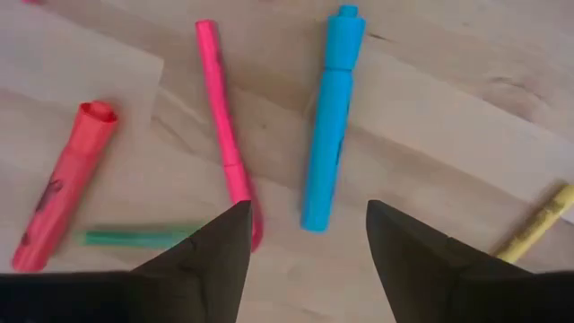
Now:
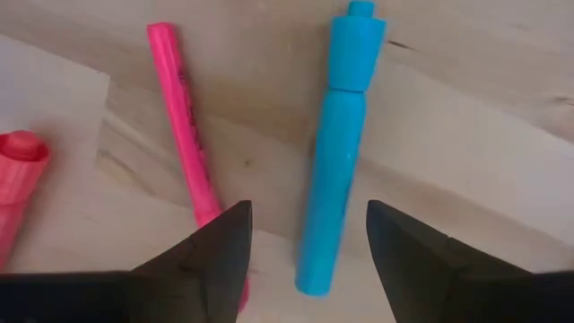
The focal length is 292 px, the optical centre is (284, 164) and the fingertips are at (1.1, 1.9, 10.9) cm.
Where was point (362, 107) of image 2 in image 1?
[350, 82]
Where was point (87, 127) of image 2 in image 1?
[145, 99]
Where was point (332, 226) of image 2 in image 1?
[329, 178]
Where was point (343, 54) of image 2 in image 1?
[336, 43]
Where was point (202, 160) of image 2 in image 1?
[230, 124]
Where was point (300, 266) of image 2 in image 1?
[303, 209]
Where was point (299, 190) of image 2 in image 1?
[303, 148]
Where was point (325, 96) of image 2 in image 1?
[322, 74]
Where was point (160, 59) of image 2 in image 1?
[204, 47]
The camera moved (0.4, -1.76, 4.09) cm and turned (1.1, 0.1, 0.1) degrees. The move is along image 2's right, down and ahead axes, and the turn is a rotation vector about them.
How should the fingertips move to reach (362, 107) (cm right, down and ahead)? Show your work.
In image 1: (350, 82)
Lens distortion: small
With the camera's turn undone = (350, 82) rotated by (-1.1, -0.1, -0.1) degrees = (349, 88)
Disparity in y = 88 - 107 = -19 px
Pixels from centre = 88 - 164 = -76 px
Depth = (focal length * move down - pixels from centre * move ahead) / disparity = (292 * (-1.76) - (-76) * 4.09) / (-19) = (-513.92 - (-310.84)) / (-19) = -203.08 / (-19) = 10.7 cm
Right of the camera = (x - centre x) * depth / focal length = (362 - 284) * 10.7 / 292 = 2.9 cm
Down from the camera = (y - centre y) * depth / focal length = (107 - 164) * 10.7 / 292 = -2.1 cm
From the fingertips = (right, down, depth) - fingertips = (2.9, -2.1, 10.7) - (1.1, 1.9, 10.9) = (1.8, -4.0, -0.2) cm
Would closing now pinch that exact spot? no
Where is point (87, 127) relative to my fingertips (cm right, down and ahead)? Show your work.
In image 1: (145, 99)
Lens distortion: small
With the camera's turn undone = (145, 99) rotated by (-1.1, -0.1, -0.1) degrees = (145, 105)
Disparity in x = 145 - 87 = 58 px
Pixels from centre = 145 - 284 = -139 px
Depth = (focal length * move right - pixels from centre * move ahead) / disparity = (292 * 0.4 - (-139) * 4.09) / 58 = (116.8 - (-568.51)) / 58 = 685.31 / 58 = 11.8 cm
Right of the camera = (x - centre x) * depth / focal length = (87 - 284) * 11.8 / 292 = -8.0 cm
Down from the camera = (y - centre y) * depth / focal length = (127 - 164) * 11.8 / 292 = -1.5 cm
From the fingertips = (right, down, depth) - fingertips = (-8.0, -1.5, 11.8) - (1.1, 1.9, 10.9) = (-9.1, -3.4, 0.9) cm
Would closing now pinch that exact spot? no
